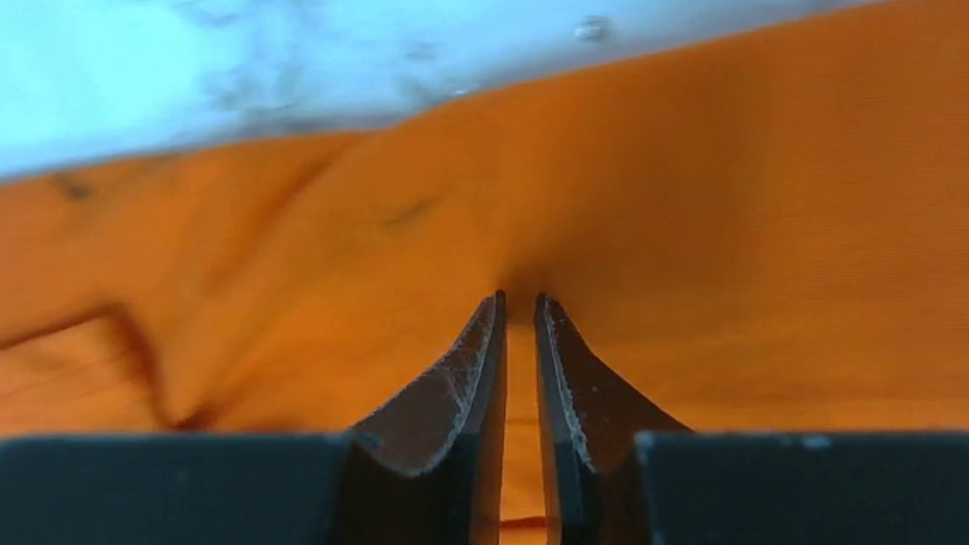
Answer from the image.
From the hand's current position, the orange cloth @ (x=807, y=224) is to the right.
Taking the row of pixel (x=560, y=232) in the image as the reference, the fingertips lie below it.
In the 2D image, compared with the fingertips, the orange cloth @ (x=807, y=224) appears higher.
